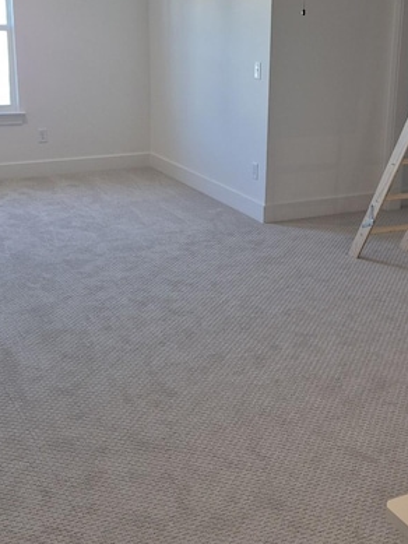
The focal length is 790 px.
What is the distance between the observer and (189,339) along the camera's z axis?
159 inches

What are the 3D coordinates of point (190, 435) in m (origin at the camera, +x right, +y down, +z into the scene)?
(-0.05, 0.64, 3.20)

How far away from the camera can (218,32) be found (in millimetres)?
6253

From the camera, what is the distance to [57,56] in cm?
726

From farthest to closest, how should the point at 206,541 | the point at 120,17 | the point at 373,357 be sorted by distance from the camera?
the point at 120,17 → the point at 373,357 → the point at 206,541

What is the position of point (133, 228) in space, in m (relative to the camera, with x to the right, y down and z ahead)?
(-0.52, -0.32, 5.85)

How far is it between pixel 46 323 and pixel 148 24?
4.21m

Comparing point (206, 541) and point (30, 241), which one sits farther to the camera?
point (30, 241)

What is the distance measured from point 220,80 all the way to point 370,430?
12.6 feet

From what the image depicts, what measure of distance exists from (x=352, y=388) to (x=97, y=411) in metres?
1.12

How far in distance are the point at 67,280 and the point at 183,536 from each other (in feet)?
8.11

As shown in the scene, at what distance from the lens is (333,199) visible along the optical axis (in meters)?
6.20

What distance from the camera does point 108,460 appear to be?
304 centimetres

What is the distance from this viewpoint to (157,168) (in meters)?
7.79

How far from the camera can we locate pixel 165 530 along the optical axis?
8.70 ft

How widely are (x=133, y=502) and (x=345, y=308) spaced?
1997 millimetres

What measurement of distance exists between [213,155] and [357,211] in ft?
4.28

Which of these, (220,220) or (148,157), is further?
(148,157)

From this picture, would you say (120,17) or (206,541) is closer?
(206,541)

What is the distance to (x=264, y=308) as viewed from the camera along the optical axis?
4411 mm

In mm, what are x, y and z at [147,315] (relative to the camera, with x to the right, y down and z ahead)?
(-303, 227, 4327)

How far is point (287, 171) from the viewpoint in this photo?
5959mm

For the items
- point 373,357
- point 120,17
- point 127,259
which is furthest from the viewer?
point 120,17
